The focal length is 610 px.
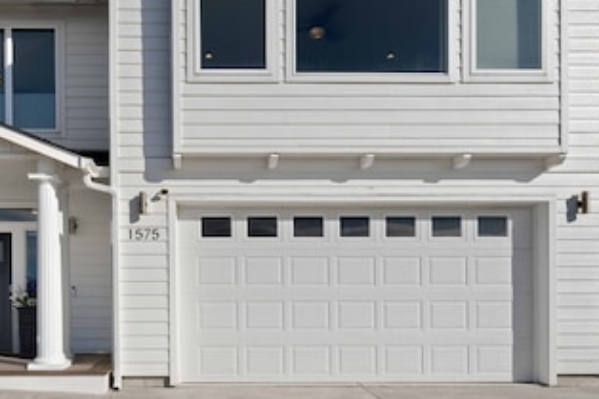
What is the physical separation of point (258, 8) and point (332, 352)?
4.22 meters

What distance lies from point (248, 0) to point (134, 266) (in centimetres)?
344

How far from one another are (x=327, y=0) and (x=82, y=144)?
154 inches

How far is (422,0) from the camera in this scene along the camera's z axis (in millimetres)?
7396

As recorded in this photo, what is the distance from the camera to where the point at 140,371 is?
23.5ft

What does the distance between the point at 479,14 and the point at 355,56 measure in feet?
5.11

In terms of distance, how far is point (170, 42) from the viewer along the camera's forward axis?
6.87 meters

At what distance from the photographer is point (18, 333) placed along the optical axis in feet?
26.2

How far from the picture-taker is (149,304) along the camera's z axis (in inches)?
282

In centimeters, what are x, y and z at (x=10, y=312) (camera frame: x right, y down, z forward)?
(-415, 163, 837)

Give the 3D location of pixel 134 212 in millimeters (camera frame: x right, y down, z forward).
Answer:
(-1978, 159, 7092)

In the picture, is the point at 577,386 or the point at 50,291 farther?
the point at 577,386

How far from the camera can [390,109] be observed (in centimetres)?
736

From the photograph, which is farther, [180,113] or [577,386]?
[577,386]

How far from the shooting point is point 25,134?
6605 mm

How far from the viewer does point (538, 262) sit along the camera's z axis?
26.7 feet

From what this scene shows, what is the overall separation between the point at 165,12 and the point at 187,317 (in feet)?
12.2

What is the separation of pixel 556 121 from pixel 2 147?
652 cm

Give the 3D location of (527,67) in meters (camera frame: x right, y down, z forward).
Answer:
(2.64, -1.60, 7.62)

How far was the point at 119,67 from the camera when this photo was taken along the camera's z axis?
6.90 meters
